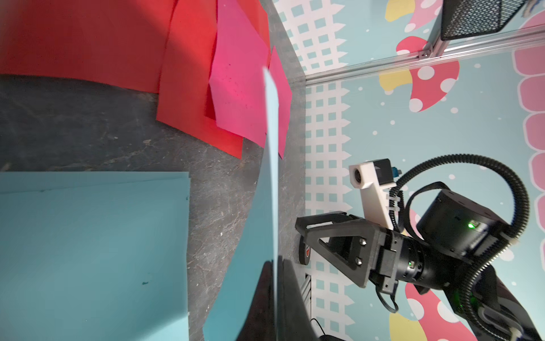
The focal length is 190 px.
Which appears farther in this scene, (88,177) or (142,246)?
(142,246)

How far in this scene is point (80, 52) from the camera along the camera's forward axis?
126 millimetres

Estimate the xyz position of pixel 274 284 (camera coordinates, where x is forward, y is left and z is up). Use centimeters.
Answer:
(7.6, 0.0, -4.5)

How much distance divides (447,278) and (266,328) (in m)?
0.287

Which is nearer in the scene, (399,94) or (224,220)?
(224,220)

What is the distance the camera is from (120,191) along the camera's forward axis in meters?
0.146

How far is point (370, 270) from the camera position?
219 millimetres

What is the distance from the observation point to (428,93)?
64.6cm

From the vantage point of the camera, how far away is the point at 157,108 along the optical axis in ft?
0.581

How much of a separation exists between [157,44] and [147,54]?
0.055 feet

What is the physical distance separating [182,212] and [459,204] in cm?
31.4

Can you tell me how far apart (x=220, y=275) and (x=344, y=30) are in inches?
26.32

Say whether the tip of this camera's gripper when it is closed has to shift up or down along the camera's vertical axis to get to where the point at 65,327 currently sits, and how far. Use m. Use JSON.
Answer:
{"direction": "down", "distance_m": 0.043}

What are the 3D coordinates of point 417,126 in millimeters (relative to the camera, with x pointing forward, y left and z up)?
(646, -484, 125)

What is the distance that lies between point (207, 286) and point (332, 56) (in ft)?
2.418

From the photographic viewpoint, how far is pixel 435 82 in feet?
2.106

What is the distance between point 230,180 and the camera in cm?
28.0

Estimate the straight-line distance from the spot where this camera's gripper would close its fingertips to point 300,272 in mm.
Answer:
571

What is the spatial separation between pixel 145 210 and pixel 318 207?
65.2 centimetres

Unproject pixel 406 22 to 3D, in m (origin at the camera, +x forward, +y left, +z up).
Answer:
(0.541, -0.373, 0.382)

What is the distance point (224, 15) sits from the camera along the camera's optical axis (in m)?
0.270

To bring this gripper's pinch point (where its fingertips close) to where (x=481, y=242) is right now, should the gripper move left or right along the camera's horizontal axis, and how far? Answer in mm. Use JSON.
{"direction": "right", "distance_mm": 223}

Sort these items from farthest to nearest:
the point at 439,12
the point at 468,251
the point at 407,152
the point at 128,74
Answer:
1. the point at 407,152
2. the point at 439,12
3. the point at 468,251
4. the point at 128,74

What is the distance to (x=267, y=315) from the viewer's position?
6.2 centimetres

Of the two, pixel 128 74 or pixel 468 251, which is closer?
pixel 128 74

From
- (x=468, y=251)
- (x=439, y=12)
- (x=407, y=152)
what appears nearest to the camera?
(x=468, y=251)

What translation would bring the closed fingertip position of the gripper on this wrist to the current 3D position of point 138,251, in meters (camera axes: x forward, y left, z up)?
(0.063, 0.114, -0.016)
